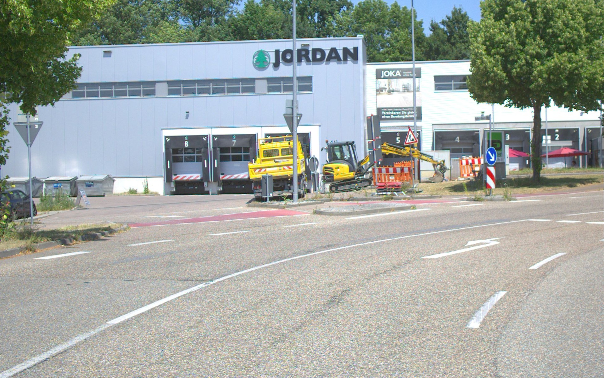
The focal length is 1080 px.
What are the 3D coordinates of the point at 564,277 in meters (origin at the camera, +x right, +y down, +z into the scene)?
(3.54, 1.23, 14.44)

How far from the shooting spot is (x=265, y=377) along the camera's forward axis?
7755 mm

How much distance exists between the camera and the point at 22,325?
1035cm

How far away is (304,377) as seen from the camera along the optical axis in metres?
7.74

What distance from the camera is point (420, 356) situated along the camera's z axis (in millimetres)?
8533

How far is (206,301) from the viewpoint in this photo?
12040 mm

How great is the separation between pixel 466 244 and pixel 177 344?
1142 centimetres

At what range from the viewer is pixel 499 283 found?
44.8 feet

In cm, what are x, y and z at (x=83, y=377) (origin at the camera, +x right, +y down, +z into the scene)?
(-157, 138, 781)

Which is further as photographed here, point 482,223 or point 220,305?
point 482,223

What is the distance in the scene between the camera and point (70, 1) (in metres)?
18.4

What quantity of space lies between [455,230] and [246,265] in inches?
323

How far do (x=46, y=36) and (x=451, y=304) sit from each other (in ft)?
33.7

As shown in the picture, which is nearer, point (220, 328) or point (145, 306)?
point (220, 328)

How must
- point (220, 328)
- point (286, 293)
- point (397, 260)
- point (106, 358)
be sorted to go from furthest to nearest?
1. point (397, 260)
2. point (286, 293)
3. point (220, 328)
4. point (106, 358)

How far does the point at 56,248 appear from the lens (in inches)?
754

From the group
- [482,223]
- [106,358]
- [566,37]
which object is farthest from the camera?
[566,37]

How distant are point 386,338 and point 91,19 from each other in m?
12.1

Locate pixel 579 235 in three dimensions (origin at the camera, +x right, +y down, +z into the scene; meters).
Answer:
(5.71, 1.01, 22.01)

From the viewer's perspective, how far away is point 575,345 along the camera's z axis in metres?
9.07

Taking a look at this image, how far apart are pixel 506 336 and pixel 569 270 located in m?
6.17

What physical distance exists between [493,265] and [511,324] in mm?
5841

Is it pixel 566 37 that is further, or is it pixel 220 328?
pixel 566 37
